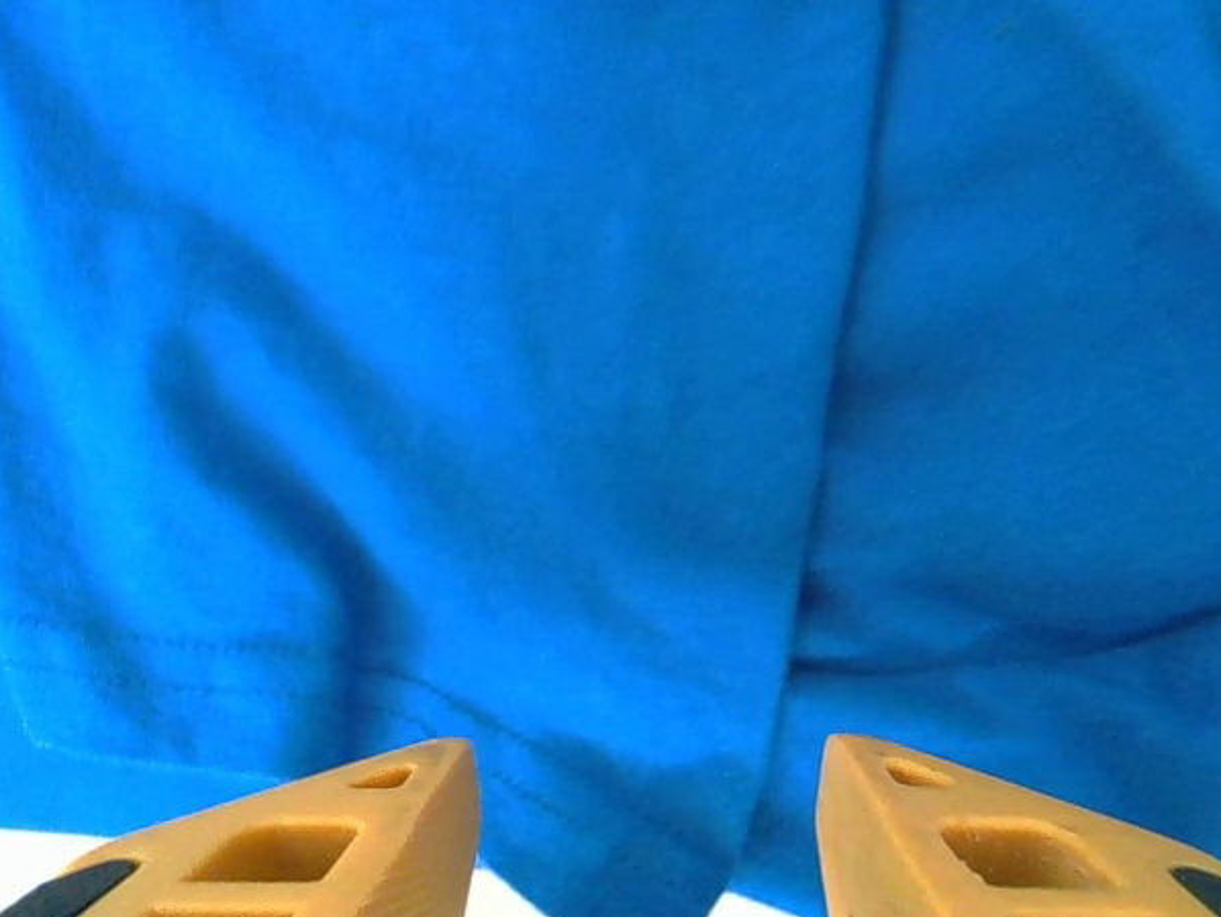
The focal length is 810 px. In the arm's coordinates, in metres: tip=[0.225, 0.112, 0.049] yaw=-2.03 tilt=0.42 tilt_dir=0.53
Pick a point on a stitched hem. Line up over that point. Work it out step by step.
Stitched hem: at (589, 817)
Spot straight below the gripper: (712, 678)
Error right in the image ≈ -0.021 m
Error up in the image ≈ -0.028 m
Image right, in the arm's axes = (cos(yaw), sin(yaw)) = (cos(-2.03), sin(-2.03)) = (-0.443, -0.896)
Image up, in the arm's axes = (-sin(yaw), cos(yaw)) = (0.896, -0.443)
Move = error right × image right + error up × image up = -0.021 × (-0.443, -0.896) + (-0.028) × (0.896, -0.443) = (-0.016, 0.031) m
Goal = tip + move = (0.225, 0.112) + (-0.016, 0.031) = (0.209, 0.143) m
Length of the move = √((-0.016)² + 0.031²) = 0.035 m
Lined up before moving (within 0.02 m)? 0.035 ≥ 0.02, so no
